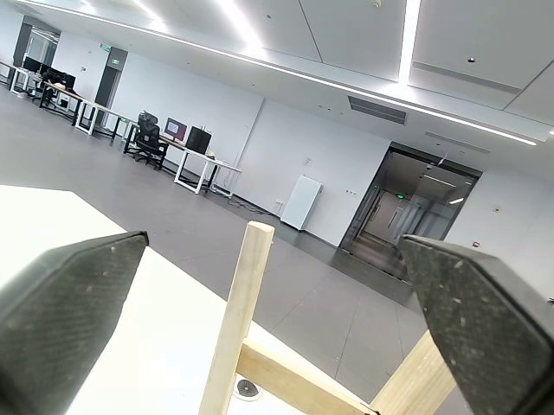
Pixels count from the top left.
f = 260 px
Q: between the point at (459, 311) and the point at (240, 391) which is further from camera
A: point at (240, 391)
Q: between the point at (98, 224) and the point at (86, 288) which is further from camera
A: point at (98, 224)
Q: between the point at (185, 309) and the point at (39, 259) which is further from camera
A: point at (185, 309)
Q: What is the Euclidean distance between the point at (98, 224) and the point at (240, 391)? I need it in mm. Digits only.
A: 491
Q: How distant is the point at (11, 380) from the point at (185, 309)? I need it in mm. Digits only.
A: 426
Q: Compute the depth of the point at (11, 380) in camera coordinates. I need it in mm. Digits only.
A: 45
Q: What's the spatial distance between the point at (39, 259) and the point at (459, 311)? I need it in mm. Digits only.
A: 98
